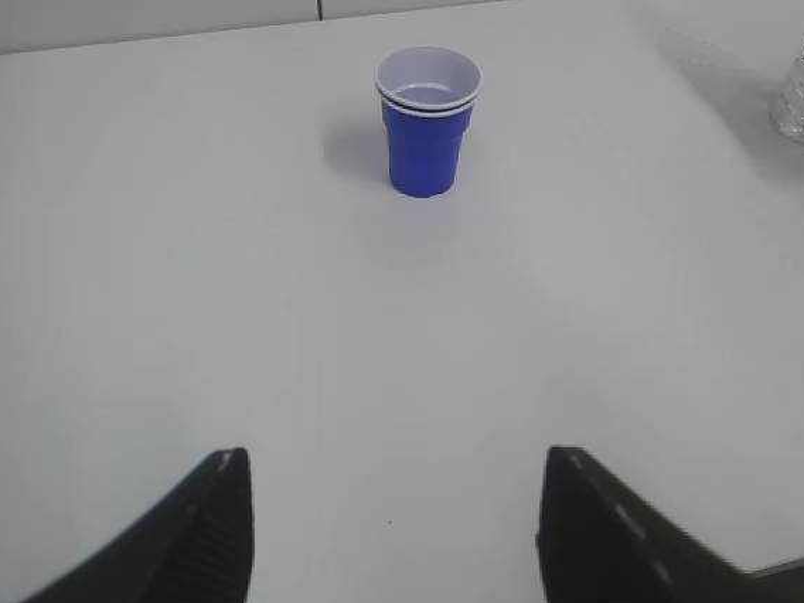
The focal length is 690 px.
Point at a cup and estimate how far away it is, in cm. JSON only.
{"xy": [428, 84], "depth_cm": 51.4}
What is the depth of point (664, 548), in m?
0.08
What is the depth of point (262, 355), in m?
0.43
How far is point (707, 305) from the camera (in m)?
0.46
